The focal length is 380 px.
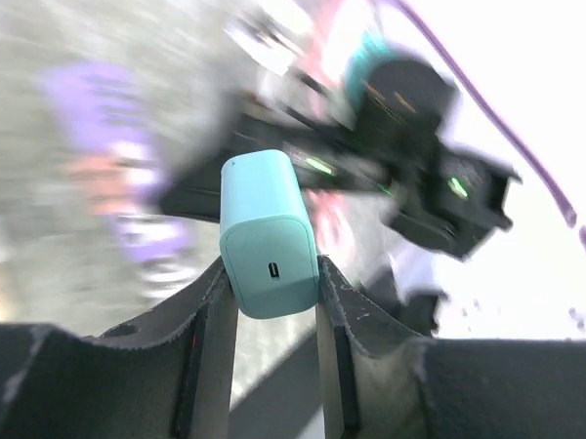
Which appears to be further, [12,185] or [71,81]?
[71,81]

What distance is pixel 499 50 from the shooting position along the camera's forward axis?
576 millimetres

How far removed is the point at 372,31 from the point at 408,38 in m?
0.077

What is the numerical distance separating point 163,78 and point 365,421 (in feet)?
1.238

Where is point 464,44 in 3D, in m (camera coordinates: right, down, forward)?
(0.276, -0.282, 0.604)

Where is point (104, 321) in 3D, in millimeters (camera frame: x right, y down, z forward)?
(-165, 89, 335)

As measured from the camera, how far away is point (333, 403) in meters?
0.087

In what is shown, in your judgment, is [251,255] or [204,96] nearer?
[251,255]

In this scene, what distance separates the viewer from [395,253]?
27.21 inches

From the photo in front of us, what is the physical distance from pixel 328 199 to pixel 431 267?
401 millimetres

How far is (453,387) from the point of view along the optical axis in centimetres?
3.1

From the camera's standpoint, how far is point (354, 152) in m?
0.291

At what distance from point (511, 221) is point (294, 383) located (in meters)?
0.352

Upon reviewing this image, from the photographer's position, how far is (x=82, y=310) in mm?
321

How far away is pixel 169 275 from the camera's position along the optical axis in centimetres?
37.8

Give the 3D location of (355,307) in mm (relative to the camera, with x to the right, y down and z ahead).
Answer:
(15, 21, 92)

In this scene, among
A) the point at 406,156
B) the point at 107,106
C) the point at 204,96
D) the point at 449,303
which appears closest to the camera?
the point at 406,156

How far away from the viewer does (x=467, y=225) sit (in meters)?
0.279

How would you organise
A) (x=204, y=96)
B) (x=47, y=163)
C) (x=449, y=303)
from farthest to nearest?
(x=449, y=303)
(x=204, y=96)
(x=47, y=163)

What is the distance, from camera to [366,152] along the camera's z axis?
27.9 centimetres

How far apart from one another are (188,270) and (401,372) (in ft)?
1.226

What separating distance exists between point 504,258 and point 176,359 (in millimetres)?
777
